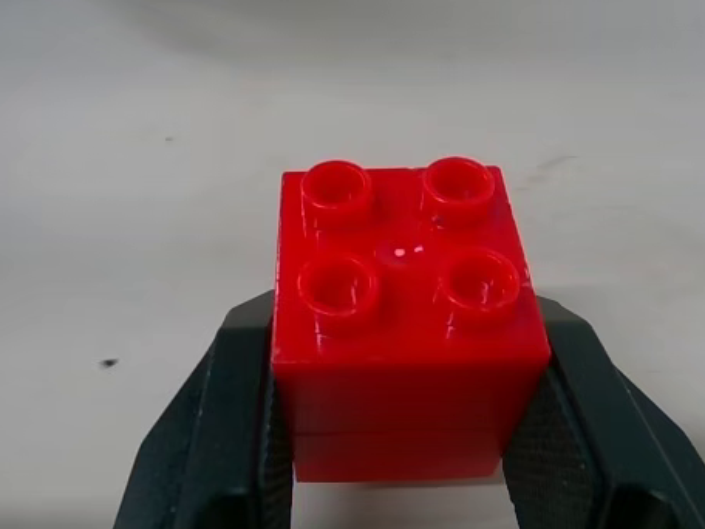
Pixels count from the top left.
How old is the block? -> The photo can't show how old the block is.
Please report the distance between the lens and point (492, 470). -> 8.8 cm
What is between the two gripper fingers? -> A red toy building block
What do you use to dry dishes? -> A dish towel
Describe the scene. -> Two dark gripper fingers hold a glossy red toy block with four round studs on top. Behind it is a plain, pale surface with a few small dark marks.
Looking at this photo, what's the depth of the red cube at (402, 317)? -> 7.1 cm
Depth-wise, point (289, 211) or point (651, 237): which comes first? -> Point (289, 211)
